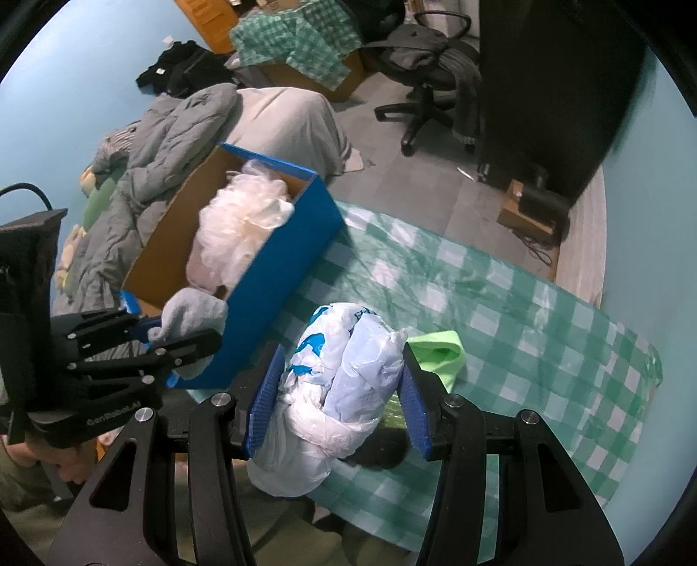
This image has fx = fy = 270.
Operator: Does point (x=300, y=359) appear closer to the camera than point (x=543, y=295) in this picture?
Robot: Yep.
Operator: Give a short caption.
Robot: Gripper holding a crumpled plastic bag over a checked tablecloth
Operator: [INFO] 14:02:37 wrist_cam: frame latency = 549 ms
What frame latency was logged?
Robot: The logged frame latency was 549 ms.
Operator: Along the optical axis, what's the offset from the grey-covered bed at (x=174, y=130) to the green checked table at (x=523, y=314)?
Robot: -58.1 centimetres.
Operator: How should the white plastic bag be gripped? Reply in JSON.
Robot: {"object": "white plastic bag", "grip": "gentle but firm, from both sides", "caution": "thin plastic can tear or slip"}
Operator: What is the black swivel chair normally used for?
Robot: Sitting at a desk
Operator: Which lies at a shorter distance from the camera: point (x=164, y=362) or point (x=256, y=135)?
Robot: Point (x=164, y=362).
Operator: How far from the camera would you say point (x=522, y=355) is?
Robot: 25.1 centimetres.
